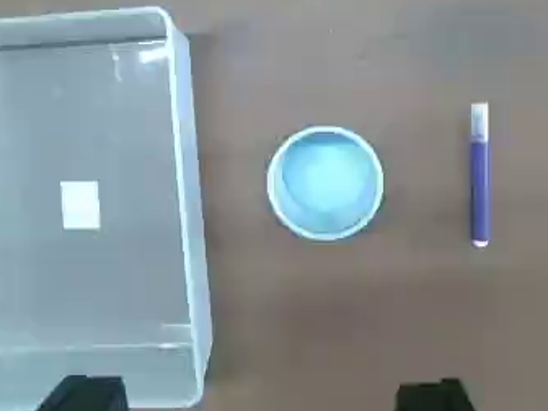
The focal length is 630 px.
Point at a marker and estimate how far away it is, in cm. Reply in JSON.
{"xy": [481, 176], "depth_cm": 57.6}
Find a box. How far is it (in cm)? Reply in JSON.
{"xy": [186, 201], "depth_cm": 52.9}
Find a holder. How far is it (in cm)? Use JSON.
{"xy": [323, 183], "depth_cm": 58.6}
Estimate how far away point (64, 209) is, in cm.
59.8
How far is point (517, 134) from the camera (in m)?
0.577
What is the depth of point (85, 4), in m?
0.571
